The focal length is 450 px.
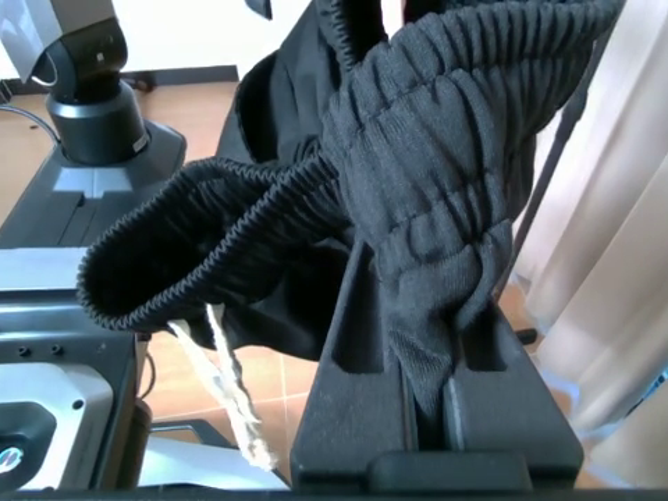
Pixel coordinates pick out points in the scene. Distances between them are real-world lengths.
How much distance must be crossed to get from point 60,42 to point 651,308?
104.6 cm

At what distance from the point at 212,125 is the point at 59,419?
184.8cm

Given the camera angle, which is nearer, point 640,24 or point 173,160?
point 173,160

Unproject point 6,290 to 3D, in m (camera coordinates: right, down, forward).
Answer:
(-0.285, 0.035, 0.410)

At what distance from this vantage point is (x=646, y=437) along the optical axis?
0.959m

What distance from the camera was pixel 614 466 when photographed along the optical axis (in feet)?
3.400

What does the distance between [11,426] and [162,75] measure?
226.4cm

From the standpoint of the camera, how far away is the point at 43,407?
35.1cm

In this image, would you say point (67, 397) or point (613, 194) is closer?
point (67, 397)

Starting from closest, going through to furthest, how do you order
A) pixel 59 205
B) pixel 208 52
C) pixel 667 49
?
pixel 59 205 → pixel 667 49 → pixel 208 52

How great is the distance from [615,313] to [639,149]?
385mm

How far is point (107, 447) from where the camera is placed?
35.9 cm

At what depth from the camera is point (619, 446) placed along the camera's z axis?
1.035 metres

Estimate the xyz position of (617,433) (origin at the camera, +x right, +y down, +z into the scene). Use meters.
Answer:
(0.701, 0.454, 1.035)

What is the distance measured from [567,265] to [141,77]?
2139 mm

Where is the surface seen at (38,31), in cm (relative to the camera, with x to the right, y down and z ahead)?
(-25.9, -19.3, 41.1)

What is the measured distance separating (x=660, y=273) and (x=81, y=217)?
95.5 cm

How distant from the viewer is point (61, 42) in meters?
0.415

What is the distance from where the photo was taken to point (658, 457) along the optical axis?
941mm

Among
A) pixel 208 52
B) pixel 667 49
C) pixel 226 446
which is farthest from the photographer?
pixel 208 52

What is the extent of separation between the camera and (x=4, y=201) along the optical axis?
6.174 feet

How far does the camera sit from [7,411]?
1.157 feet
